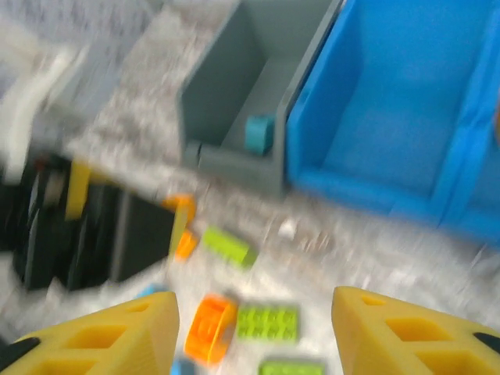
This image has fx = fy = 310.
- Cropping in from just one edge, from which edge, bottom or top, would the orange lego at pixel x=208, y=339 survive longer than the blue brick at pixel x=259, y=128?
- top
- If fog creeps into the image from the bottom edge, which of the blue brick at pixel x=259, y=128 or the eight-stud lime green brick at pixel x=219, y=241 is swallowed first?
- the eight-stud lime green brick
